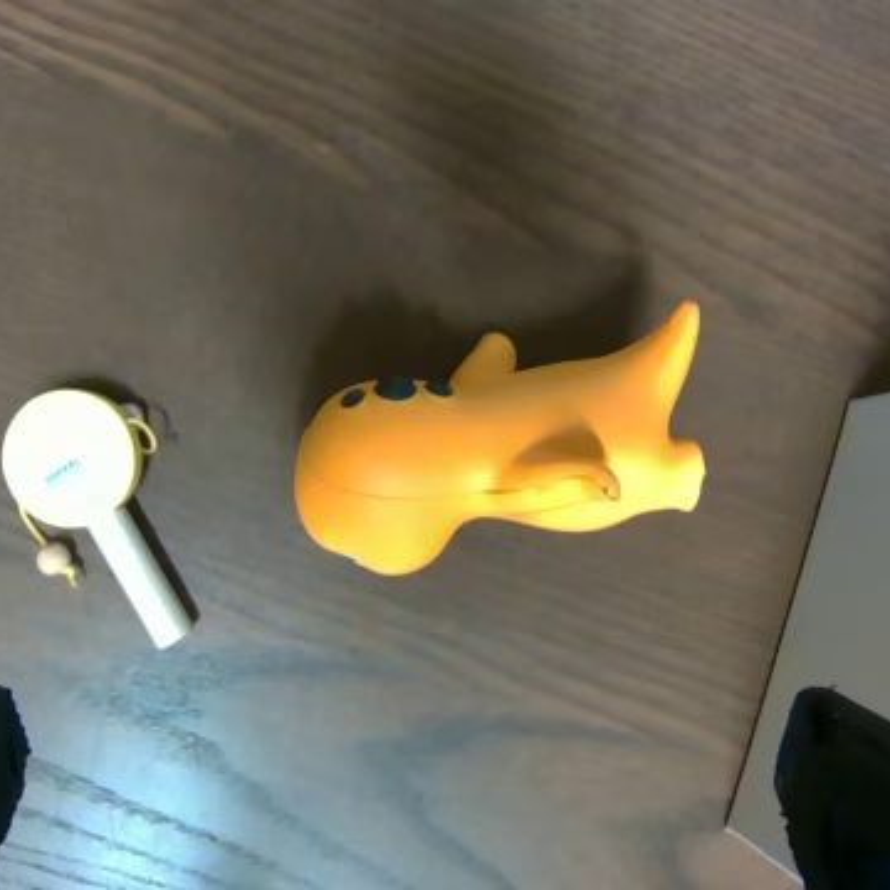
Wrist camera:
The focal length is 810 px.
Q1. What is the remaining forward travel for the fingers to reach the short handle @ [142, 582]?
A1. roughly 17.0 centimeters

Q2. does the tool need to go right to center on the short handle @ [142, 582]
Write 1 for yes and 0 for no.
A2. 0

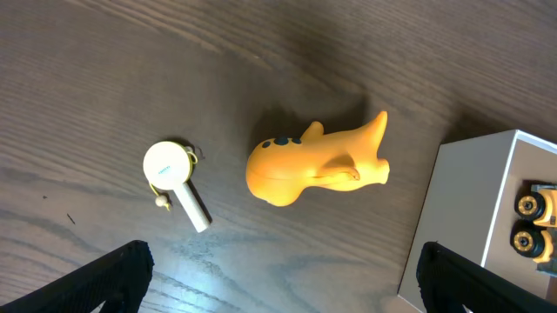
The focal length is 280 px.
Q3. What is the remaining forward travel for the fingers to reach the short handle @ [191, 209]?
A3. roughly 16.9 centimeters

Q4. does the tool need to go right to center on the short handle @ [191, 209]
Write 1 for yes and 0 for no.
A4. 0

